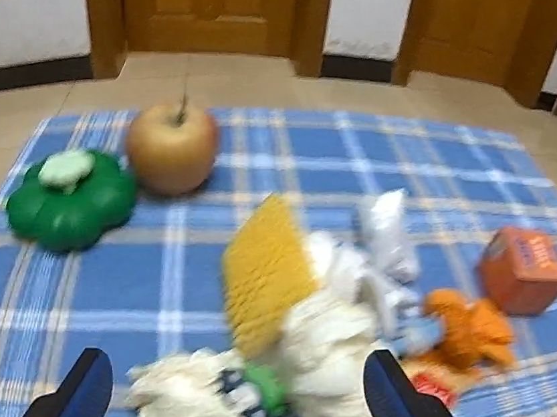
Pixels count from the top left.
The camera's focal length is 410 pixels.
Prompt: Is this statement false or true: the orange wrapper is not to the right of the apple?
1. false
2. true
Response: 1

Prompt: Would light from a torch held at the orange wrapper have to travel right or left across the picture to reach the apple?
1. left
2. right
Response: 1

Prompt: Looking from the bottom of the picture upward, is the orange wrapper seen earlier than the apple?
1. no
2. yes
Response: 2

